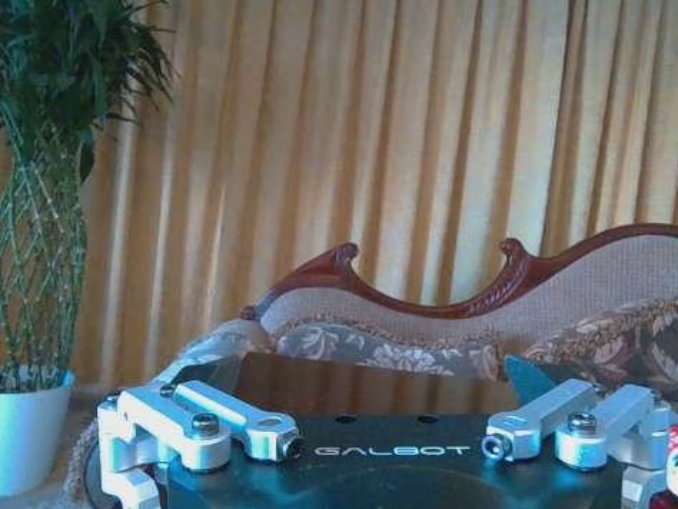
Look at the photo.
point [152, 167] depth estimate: 98.4 inches
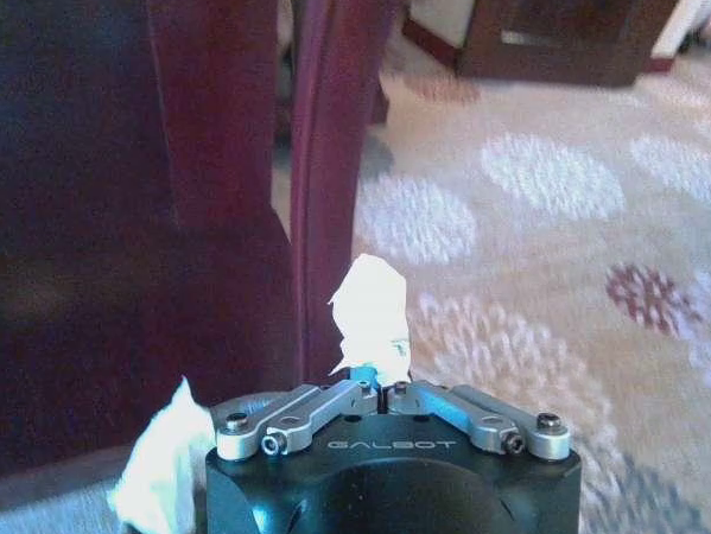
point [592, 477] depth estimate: 27.3 inches
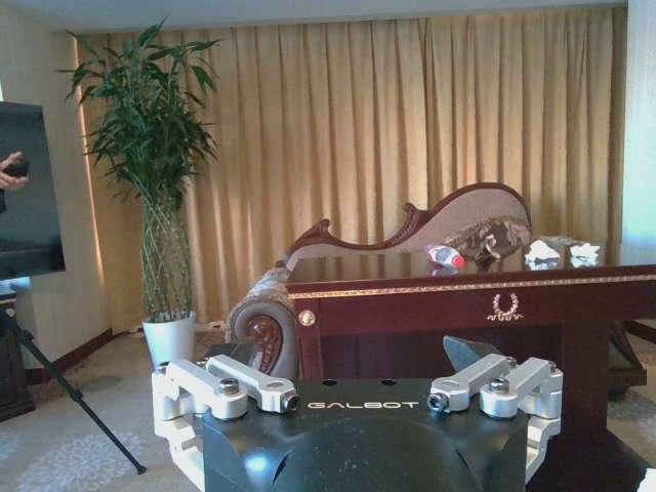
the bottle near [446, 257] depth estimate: 46.0 inches
